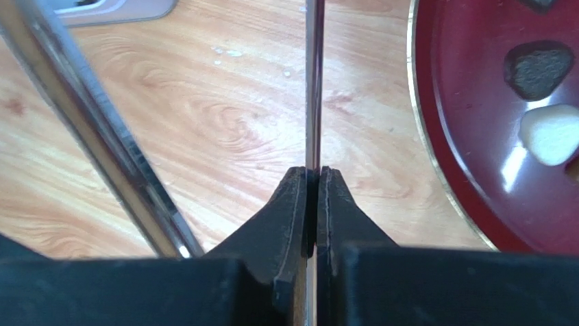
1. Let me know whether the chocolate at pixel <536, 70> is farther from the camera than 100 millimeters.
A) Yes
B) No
A)
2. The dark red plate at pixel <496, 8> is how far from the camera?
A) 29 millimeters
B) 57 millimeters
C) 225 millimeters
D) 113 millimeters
C)
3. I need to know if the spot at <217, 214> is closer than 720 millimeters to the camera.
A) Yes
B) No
A)
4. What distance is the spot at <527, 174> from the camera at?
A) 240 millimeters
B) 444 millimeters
A)
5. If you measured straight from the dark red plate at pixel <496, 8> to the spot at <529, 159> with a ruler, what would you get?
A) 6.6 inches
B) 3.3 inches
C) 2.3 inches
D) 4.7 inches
B)
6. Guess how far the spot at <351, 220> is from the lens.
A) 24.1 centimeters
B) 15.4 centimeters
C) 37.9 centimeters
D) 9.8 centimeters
D)
